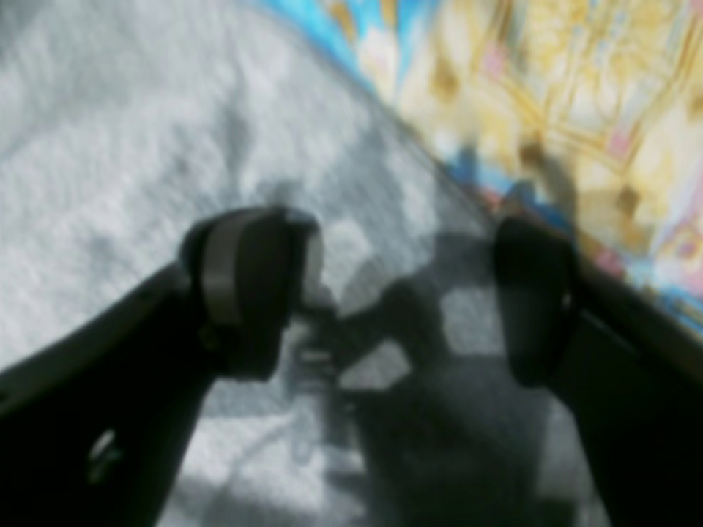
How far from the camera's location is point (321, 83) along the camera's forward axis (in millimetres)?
117

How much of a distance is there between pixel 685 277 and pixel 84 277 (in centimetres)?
18.5

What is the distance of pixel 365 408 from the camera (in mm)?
126

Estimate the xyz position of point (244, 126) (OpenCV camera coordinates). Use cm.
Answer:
(-3.0, -3.9, 11.8)

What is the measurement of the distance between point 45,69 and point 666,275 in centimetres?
19.4

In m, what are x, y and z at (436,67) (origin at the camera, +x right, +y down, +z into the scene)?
(0.025, -0.057, 0.116)

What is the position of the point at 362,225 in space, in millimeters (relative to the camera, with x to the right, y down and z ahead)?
(4, -11, 120)

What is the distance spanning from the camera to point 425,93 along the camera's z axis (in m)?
0.117

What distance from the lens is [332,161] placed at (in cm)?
11.9

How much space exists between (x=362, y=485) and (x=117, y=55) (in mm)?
147

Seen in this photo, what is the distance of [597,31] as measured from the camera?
0.114 metres

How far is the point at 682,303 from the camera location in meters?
0.121

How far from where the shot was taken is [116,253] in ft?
0.402

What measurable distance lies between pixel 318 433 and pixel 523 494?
71 mm

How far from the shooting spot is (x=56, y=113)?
0.391 ft

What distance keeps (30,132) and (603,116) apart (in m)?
0.167

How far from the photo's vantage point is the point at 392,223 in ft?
0.394

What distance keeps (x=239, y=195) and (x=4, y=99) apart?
69 mm
